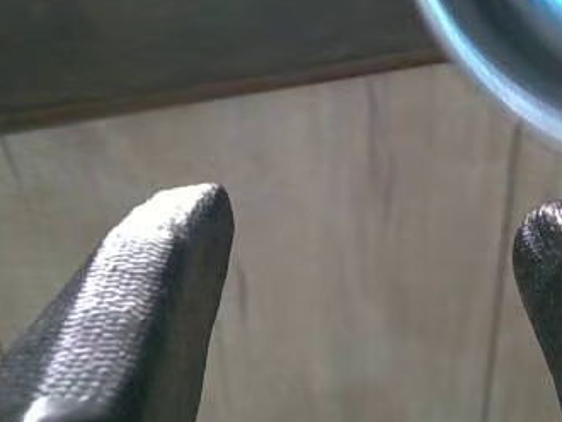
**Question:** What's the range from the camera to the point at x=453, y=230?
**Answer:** 52.8 cm.

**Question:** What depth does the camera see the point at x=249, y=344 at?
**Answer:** 55.8 cm.

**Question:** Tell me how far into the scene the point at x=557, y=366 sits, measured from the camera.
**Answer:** 9.0 cm.

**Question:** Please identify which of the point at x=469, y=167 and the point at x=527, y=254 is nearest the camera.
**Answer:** The point at x=527, y=254.

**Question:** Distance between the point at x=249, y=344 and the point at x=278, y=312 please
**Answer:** 3.9 cm.

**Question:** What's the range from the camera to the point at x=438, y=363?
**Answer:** 62.0 cm.

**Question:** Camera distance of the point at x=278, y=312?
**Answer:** 54.3 cm.

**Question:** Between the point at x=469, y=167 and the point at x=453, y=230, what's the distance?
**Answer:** 5.8 cm.

